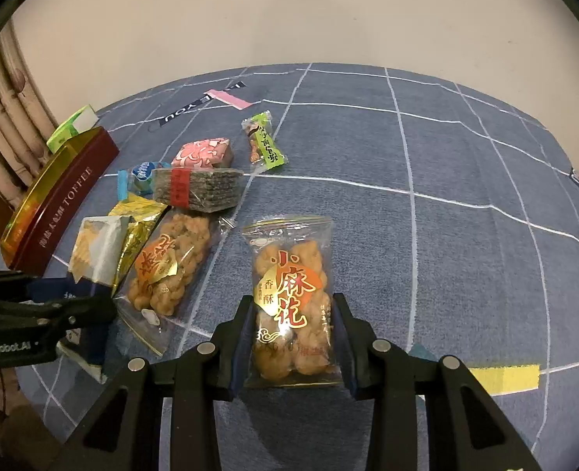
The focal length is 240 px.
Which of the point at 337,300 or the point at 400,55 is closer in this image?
the point at 337,300

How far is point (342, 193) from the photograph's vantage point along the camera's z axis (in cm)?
16.7

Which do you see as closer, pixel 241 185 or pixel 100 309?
pixel 100 309

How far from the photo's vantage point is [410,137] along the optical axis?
0.644 ft

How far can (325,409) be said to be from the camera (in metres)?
0.095

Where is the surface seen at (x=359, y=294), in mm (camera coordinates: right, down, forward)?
(39, 33, 127)

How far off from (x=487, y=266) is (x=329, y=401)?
0.434 feet

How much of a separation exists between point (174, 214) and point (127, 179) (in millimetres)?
89

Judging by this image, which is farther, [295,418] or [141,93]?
[141,93]

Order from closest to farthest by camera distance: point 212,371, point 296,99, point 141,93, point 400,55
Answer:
point 212,371 < point 296,99 < point 400,55 < point 141,93

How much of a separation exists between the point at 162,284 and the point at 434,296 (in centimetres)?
16.0

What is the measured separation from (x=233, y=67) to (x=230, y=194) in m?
0.372

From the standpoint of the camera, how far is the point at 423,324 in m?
0.111

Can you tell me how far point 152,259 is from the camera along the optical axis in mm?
131

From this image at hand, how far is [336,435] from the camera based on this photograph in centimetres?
8.6

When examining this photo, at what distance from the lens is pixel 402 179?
0.553 ft

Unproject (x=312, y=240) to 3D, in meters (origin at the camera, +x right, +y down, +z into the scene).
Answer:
(0.013, 0.003, 0.132)

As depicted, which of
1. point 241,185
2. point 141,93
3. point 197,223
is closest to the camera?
point 197,223

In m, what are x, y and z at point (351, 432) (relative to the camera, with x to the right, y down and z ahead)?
(0.030, 0.097, 0.086)

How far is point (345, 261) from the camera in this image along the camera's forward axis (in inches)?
5.46

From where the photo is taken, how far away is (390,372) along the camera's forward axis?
0.203ft

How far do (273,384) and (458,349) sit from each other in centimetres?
10.2

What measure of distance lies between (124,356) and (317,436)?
130mm
